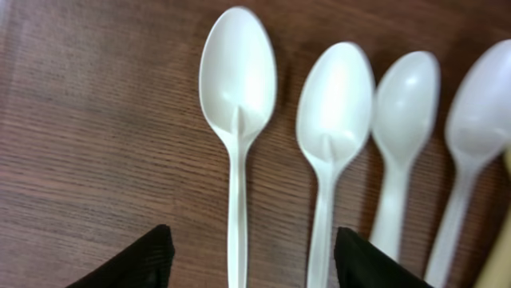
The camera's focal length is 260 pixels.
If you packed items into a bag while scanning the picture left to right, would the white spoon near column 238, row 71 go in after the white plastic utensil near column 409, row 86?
no
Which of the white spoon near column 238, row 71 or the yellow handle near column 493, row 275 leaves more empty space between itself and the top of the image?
the yellow handle
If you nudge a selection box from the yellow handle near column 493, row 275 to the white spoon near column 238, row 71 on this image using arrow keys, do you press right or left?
left
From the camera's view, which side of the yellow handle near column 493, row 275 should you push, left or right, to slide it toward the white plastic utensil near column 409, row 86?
right
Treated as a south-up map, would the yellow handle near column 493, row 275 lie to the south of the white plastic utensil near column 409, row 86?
no
